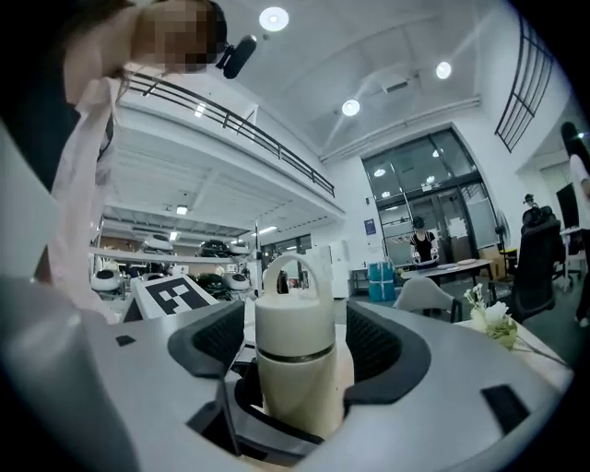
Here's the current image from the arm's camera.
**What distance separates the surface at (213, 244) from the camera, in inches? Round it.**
60

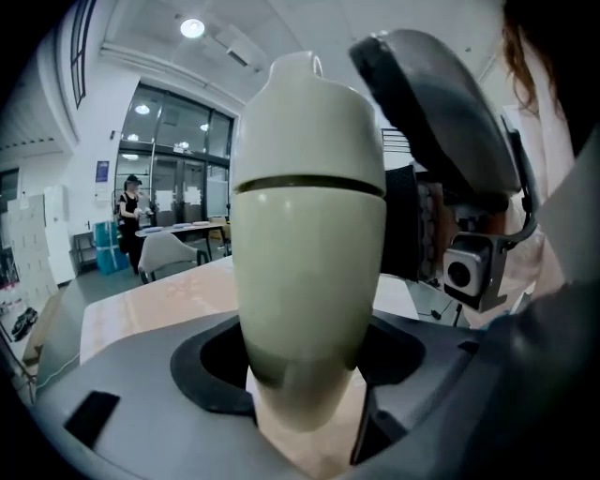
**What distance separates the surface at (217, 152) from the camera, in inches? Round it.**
159

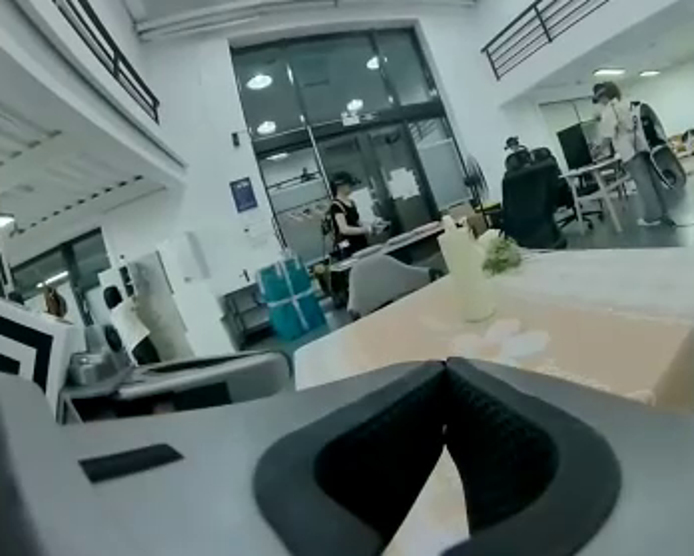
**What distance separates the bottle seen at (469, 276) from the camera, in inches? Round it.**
21

